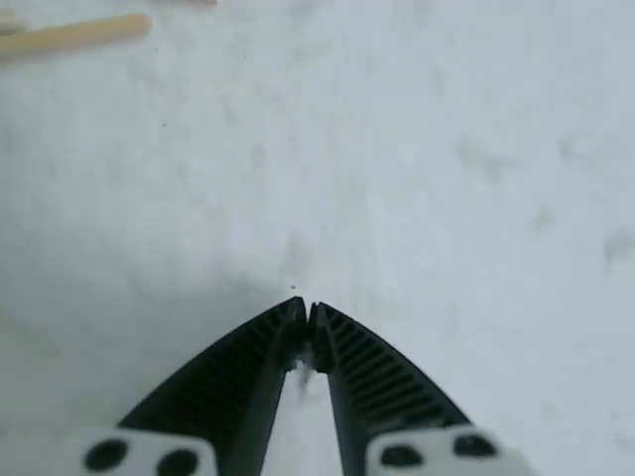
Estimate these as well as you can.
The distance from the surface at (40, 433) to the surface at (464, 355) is 0.15 meters.
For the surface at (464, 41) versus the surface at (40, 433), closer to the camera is the surface at (40, 433).
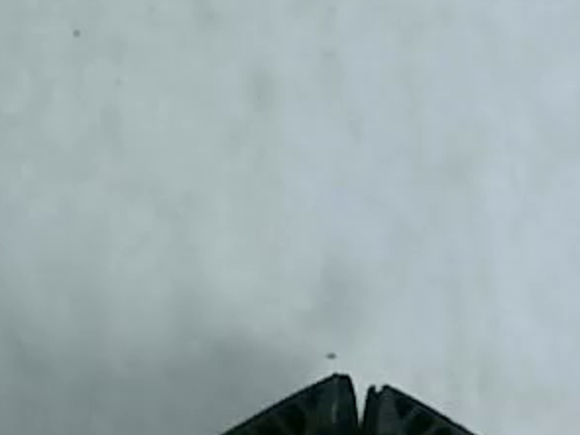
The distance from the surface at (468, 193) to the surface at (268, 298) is 0.04 meters.
